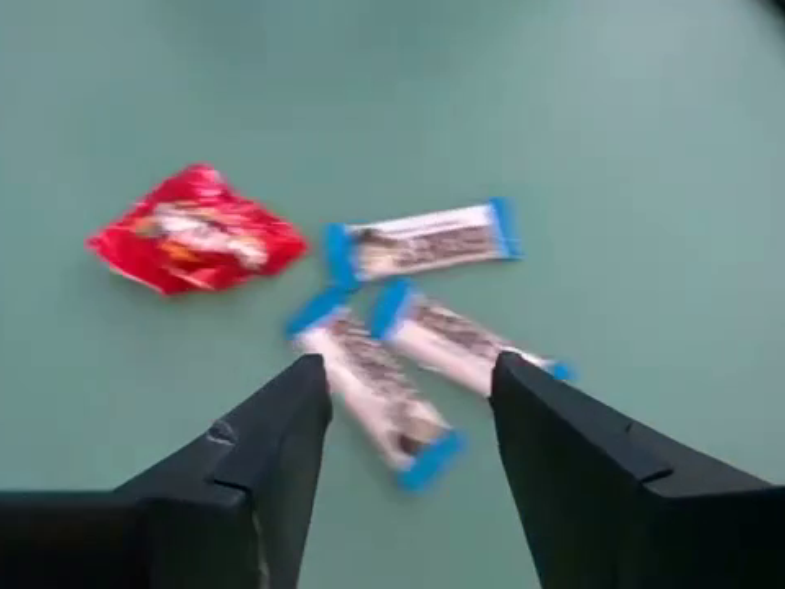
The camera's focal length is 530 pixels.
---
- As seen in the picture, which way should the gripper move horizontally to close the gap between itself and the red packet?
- Left
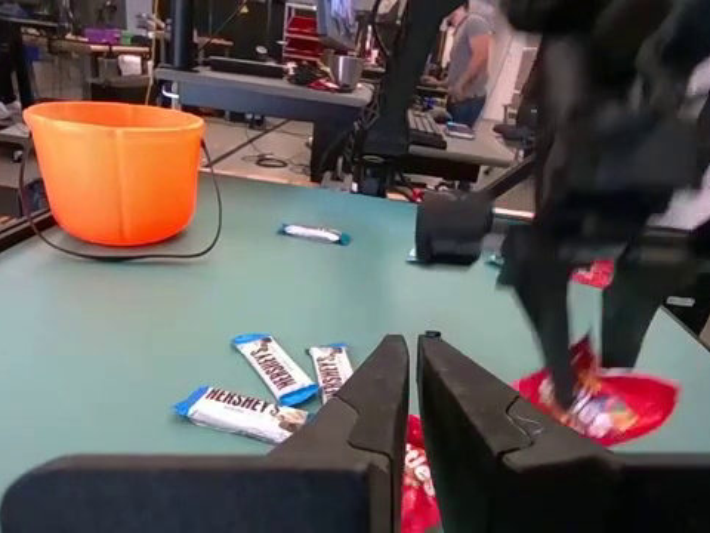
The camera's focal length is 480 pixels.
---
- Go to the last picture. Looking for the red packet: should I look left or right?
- Right
